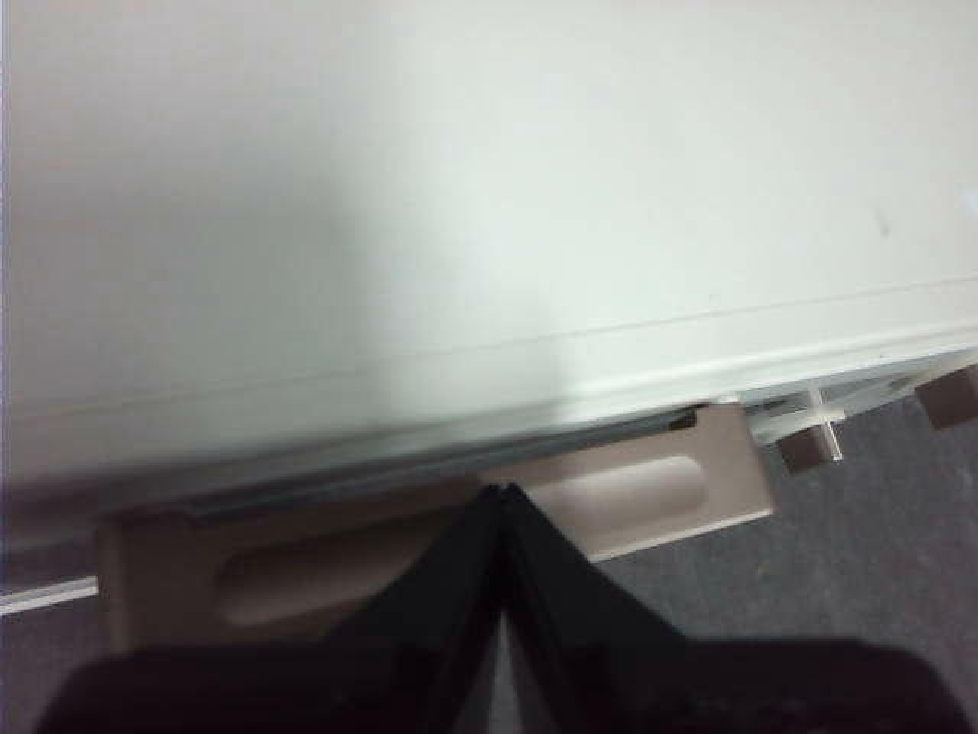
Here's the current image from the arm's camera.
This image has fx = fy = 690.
| distance, fingertips to the beige bar handle @ 642,496 | 0.036 metres |
